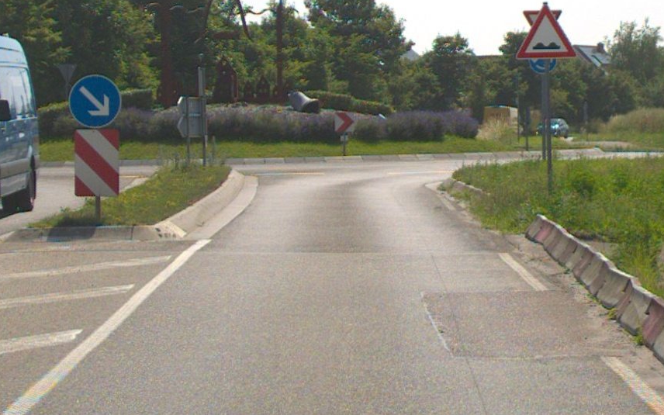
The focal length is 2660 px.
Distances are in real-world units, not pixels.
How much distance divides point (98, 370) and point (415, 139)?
186 feet

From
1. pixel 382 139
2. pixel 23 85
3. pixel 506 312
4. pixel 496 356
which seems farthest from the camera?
pixel 382 139

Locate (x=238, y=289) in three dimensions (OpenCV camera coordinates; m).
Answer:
(-0.75, 0.65, 21.21)

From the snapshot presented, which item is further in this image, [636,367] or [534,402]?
[636,367]

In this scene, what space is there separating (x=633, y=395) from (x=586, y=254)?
37.4 feet

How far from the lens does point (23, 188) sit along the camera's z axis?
36.3 meters

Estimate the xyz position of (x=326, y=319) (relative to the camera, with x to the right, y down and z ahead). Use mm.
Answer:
(-39, 773, 18577)

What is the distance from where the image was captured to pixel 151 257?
25580 millimetres

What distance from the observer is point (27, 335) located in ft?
56.5

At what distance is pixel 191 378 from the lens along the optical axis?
48.0ft

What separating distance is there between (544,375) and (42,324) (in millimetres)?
4185

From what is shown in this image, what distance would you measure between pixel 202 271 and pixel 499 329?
19.4ft

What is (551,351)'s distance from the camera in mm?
16515

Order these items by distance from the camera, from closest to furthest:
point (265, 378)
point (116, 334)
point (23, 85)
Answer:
1. point (265, 378)
2. point (116, 334)
3. point (23, 85)

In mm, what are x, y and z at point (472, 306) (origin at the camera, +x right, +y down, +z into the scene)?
(1044, 724, 19715)

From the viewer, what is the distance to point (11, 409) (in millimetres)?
13179

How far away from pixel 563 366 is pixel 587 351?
2.88 ft

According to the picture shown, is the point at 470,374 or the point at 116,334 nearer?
the point at 470,374

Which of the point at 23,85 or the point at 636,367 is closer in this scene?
the point at 636,367

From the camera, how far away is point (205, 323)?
18069mm

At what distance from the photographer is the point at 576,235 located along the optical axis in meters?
27.5

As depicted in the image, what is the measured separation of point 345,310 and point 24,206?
17.5 meters

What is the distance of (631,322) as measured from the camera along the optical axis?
60.2ft
